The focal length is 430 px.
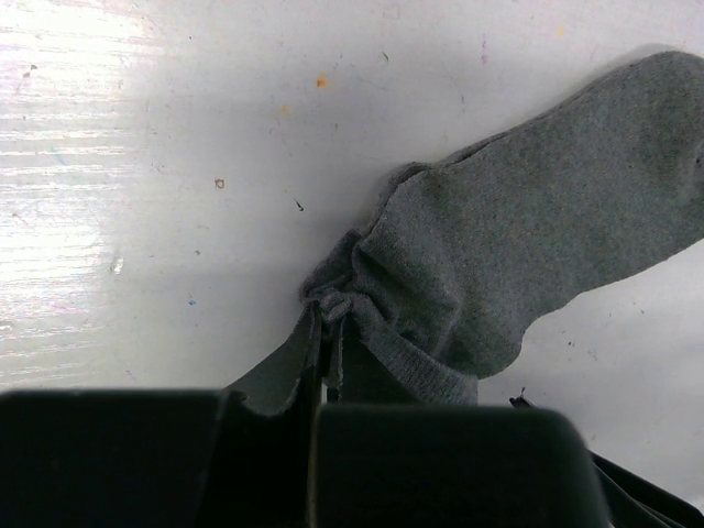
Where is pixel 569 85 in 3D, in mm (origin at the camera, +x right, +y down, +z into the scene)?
(82, -68, 160)

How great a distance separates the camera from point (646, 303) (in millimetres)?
219

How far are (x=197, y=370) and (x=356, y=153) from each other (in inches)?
3.64

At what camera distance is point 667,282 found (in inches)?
8.61

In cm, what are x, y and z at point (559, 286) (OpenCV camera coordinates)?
(9.1, 0.9, 18.6)

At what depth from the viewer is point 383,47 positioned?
13.3 cm

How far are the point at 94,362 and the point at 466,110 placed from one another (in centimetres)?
15.0

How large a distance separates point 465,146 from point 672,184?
9.9 cm

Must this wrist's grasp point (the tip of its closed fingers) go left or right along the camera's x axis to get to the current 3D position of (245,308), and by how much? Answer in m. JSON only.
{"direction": "left", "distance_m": 0.030}

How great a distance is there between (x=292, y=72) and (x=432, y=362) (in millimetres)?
108

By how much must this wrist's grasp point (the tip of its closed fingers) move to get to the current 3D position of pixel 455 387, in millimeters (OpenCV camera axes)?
(45, 27, 10)

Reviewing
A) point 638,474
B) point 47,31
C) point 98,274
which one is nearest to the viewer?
point 47,31

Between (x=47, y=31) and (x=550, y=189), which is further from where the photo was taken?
(x=550, y=189)

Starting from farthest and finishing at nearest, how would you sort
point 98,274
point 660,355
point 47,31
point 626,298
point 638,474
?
point 638,474 > point 660,355 > point 626,298 > point 98,274 > point 47,31

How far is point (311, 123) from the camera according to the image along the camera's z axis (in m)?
0.134

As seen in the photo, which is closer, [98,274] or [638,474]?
[98,274]

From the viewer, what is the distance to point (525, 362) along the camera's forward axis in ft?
0.669

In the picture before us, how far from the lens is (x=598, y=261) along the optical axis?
187 millimetres

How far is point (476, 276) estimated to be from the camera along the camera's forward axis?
0.553 ft

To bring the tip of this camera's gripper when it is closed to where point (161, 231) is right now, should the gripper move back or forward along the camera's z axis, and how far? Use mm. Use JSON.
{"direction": "back", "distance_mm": 19}

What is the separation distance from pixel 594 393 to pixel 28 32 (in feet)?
0.906

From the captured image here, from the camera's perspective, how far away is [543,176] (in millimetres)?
163

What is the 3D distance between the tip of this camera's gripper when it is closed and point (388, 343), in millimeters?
22

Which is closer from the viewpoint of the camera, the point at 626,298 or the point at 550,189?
the point at 550,189

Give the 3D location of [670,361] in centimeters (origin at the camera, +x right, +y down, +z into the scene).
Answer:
(18.3, 5.4, 24.3)

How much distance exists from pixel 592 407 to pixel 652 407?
0.171 feet

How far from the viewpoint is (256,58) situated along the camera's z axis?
0.123 metres
